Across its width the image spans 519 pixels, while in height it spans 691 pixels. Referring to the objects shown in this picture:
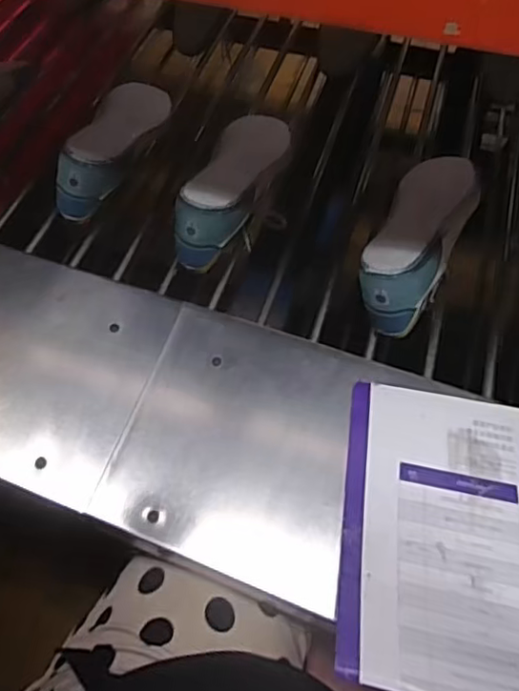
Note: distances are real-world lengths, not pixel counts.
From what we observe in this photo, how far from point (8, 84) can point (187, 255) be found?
0.473m

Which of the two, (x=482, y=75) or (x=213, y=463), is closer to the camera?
(x=213, y=463)

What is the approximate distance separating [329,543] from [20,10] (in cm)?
102.3

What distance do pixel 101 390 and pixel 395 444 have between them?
29.6cm

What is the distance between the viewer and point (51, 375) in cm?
62.4

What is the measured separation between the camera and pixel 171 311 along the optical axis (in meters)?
0.661

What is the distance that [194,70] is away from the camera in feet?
3.047

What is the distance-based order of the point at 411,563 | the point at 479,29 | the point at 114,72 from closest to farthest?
1. the point at 479,29
2. the point at 411,563
3. the point at 114,72

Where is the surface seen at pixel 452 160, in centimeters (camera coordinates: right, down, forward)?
(24.7, -24.0, 74.4)

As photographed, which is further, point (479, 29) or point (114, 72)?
point (114, 72)

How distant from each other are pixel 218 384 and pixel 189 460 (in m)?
0.080

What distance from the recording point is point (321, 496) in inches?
22.91

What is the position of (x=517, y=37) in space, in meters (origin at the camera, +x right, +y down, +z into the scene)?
(0.144, -0.172, 0.312)

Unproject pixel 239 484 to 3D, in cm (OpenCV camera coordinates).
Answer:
(-2.1, 12.4, 58.7)

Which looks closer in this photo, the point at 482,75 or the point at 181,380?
the point at 181,380

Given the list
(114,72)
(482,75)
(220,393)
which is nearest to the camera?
(220,393)

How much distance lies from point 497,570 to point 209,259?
0.409 m

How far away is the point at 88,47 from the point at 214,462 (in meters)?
0.824

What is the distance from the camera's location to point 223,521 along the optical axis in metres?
0.576

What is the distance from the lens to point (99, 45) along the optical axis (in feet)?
3.301

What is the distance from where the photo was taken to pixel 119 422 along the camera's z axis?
1.982ft

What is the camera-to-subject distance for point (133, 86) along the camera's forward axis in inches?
32.34

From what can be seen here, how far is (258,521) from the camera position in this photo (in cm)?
57.7
